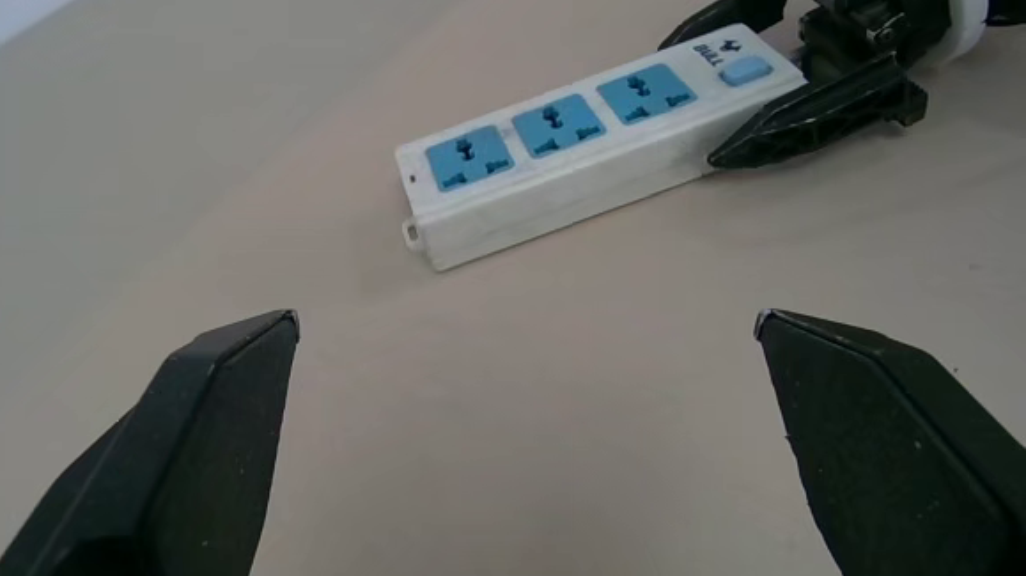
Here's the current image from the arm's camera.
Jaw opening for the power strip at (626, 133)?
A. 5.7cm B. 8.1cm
A
